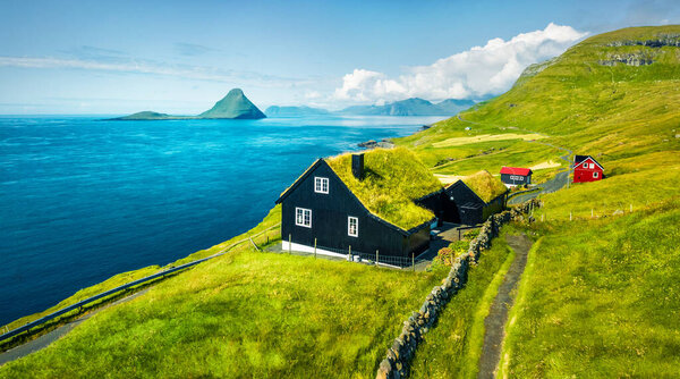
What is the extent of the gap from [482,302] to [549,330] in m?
4.73

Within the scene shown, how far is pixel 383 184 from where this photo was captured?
117 ft

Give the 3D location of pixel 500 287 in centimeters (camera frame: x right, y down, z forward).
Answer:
(1010, 617, 2238)

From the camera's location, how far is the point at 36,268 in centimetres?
4872

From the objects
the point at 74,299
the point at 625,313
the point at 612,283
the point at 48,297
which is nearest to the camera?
the point at 625,313

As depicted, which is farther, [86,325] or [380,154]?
[380,154]

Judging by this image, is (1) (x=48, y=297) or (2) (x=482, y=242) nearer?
(2) (x=482, y=242)

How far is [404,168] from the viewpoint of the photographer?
38.5 meters

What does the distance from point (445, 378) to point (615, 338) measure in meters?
6.88

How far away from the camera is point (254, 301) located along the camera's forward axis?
2217 cm

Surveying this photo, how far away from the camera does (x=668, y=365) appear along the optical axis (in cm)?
1198

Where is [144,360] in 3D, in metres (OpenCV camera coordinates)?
(-9.16, 7.99, 16.64)

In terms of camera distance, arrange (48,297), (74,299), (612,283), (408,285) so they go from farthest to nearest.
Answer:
(48,297) > (74,299) > (408,285) > (612,283)

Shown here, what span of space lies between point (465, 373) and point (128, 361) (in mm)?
15216

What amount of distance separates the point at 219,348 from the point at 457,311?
12.6 meters

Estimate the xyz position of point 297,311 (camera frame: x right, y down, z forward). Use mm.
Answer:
(-2484, 7121, 20766)

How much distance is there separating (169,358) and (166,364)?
0.44 metres

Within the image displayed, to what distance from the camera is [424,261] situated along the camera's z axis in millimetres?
32125

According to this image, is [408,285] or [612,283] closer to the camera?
[612,283]

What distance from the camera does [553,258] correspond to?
963 inches

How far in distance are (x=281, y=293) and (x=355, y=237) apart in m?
12.0

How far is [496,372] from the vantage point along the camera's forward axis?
15.0 m

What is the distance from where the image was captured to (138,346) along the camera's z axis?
57.7 ft
